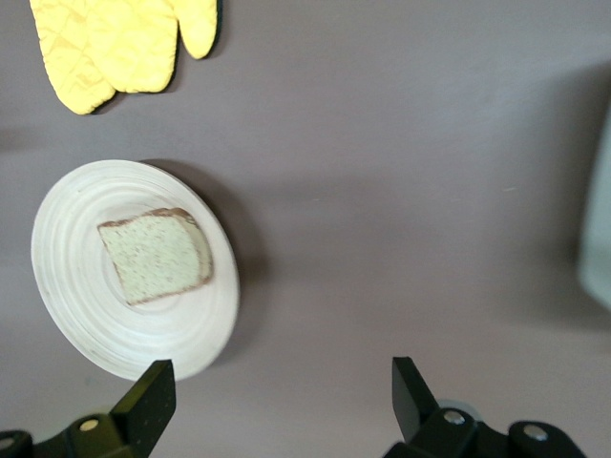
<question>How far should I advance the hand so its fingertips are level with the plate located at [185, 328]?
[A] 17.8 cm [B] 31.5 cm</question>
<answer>B</answer>
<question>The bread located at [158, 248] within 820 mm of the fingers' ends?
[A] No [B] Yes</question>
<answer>B</answer>
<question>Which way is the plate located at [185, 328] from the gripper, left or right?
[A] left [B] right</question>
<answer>A</answer>
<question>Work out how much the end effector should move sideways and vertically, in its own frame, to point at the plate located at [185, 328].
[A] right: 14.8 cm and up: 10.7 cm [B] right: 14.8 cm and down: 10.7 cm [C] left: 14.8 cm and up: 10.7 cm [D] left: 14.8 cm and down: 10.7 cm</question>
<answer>D</answer>
